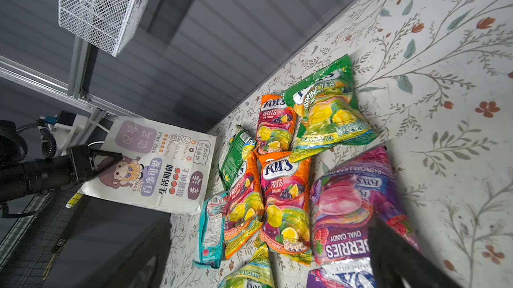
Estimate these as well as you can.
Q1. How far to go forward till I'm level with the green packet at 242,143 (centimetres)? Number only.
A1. 35.2

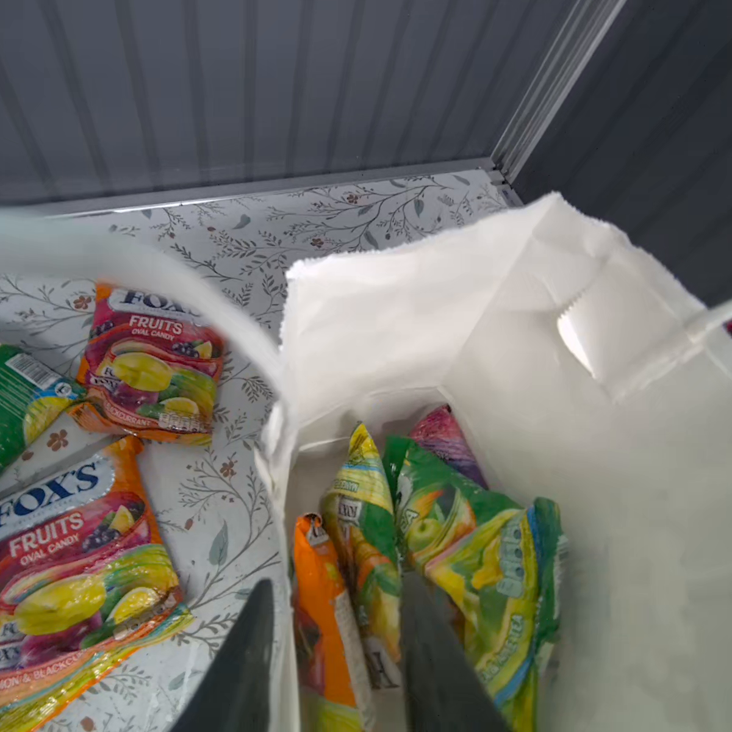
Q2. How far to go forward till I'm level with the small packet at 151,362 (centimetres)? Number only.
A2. 25.5

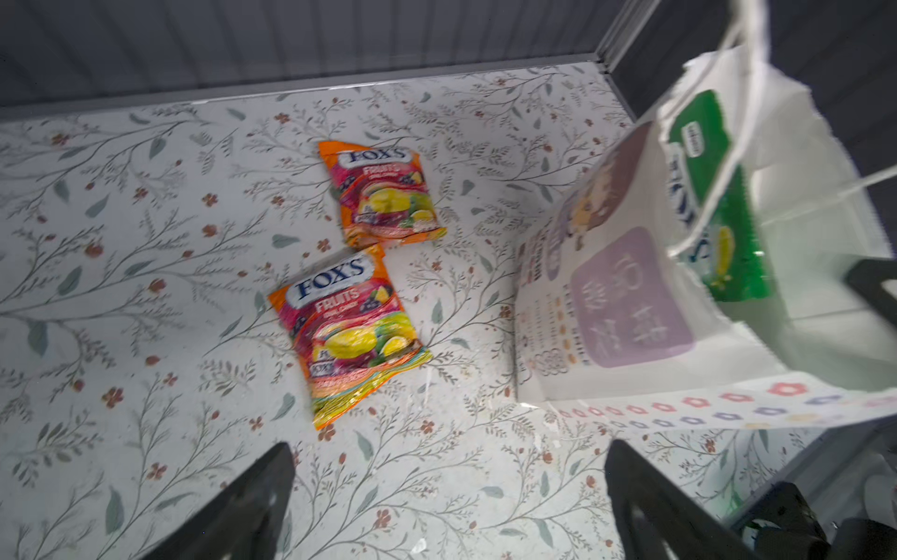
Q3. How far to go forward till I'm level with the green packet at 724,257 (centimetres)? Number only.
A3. 12.5

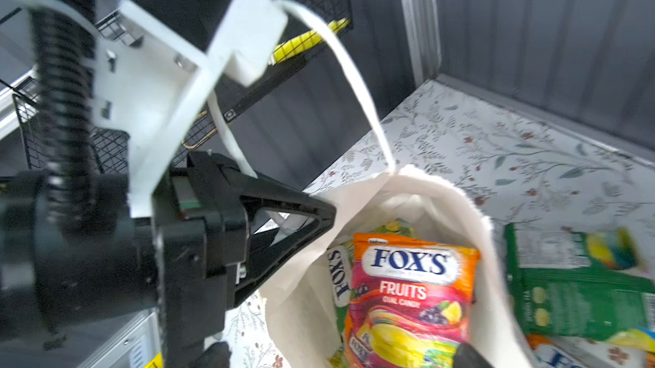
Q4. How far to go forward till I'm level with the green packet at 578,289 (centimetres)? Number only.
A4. 17.6

